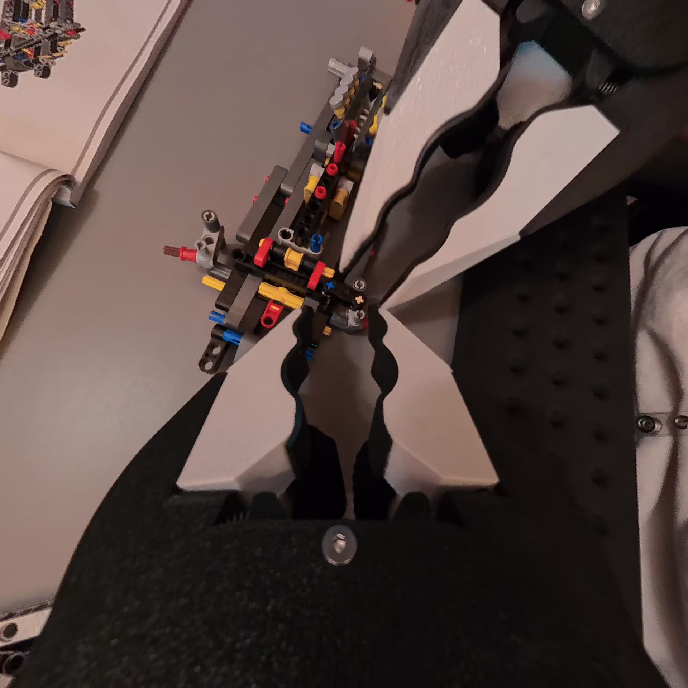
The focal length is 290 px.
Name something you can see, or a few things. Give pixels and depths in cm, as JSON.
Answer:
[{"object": "grey table", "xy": [111, 391], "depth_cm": 13.9}, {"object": "open instruction booklet", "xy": [56, 111], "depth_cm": 16.5}, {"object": "lego assembly", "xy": [283, 257], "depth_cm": 14.1}]

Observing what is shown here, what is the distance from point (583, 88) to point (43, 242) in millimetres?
247

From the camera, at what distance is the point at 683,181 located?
25.9cm

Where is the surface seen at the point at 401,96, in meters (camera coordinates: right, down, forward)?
(0.022, -0.092, 0.108)

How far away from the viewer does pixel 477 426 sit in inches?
3.00

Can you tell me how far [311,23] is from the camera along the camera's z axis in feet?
0.72

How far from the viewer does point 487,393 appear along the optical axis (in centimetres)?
14.7

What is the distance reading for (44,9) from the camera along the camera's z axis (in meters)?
0.19

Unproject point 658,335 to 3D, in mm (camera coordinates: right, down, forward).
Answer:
(189, -5, 174)

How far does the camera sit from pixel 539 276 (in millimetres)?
167

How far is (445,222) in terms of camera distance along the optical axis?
19.2 cm

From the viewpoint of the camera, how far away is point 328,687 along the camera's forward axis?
0.120 feet

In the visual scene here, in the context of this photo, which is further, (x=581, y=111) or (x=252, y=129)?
(x=252, y=129)

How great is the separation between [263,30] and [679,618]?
0.43 m

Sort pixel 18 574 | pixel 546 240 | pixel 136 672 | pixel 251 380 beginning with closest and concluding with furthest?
pixel 136 672 < pixel 251 380 < pixel 18 574 < pixel 546 240

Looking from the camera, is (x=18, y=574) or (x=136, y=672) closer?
(x=136, y=672)

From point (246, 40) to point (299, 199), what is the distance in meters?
0.15

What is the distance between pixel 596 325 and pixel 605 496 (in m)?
0.09
